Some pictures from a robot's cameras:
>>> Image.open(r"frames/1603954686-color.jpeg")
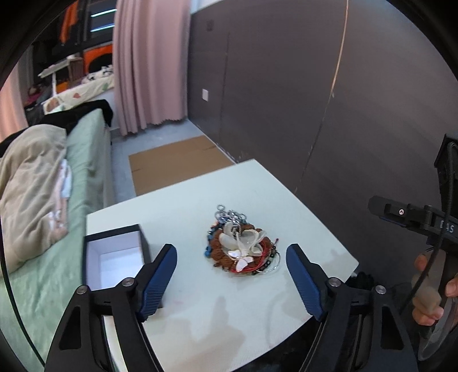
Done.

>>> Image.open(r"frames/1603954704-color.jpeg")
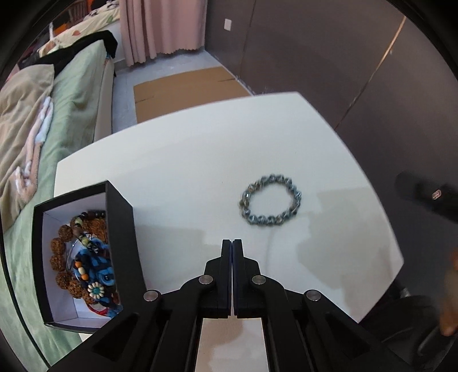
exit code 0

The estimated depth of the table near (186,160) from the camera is 197 mm.
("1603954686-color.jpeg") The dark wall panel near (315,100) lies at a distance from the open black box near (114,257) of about 786 mm.
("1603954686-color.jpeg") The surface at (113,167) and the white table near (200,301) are 1297 mm apart.
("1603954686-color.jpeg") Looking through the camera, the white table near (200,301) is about 223 mm away.
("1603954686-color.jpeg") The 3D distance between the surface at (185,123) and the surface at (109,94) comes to 862 mm.
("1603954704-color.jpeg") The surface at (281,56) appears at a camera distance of 608 mm.
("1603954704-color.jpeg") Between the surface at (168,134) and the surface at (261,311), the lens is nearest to the surface at (261,311).
